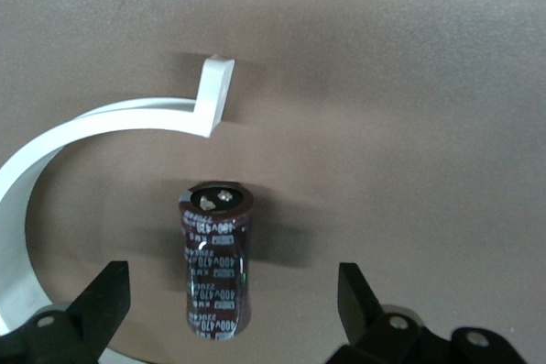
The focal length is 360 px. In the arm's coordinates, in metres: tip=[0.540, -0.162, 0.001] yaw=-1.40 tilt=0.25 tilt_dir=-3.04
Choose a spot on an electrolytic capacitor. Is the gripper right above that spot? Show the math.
Electrolytic capacitor: pixel (216, 260)
Spot straight below the gripper: (233, 282)
Gap right in the image ≈ -0.003 m
Gap up in the image ≈ 0.027 m
Image right, in the arm's axes = (cos(yaw), sin(yaw)) = (cos(-1.40), sin(-1.40)) = (0.170, -0.985)
Image up, in the arm's axes = (-sin(yaw), cos(yaw)) = (0.985, 0.170)
Move = gap right · image right + gap up · image up = -0.003 · (0.170, -0.985) + 0.027 · (0.985, 0.170) = (0.026, 0.008) m
Target = tip + move = (0.540, -0.162) + (0.026, 0.008) = (0.566, -0.154) m
Length of the move = √(0.026² + 0.008²) = 0.027 m
Lined up (within 0.02 m)? 0.027 ≥ 0.02, so no
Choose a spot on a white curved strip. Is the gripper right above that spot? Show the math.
White curved strip: pixel (41, 162)
Spot straight below the gripper: (233, 282)
Gap right in the image ≈ -0.072 m
Gap up in the image ≈ 0.063 m
Image right, in the arm's axes = (cos(yaw), sin(yaw)) = (cos(-1.40), sin(-1.40)) = (0.170, -0.985)
Image up, in the arm's axes = (-sin(yaw), cos(yaw)) = (0.985, 0.170)
Move = gap right · image right + gap up · image up = -0.072 · (0.170, -0.985) + 0.063 · (0.985, 0.170) = (0.050, 0.082) m
Target = tip + move = (0.540, -0.162) + (0.050, 0.082) = (0.590, -0.080) m
Length of the move = √(0.050² + 0.082²) = 0.096 m
Lined up (within 0.02 m)? 0.096 ≥ 0.02, so no
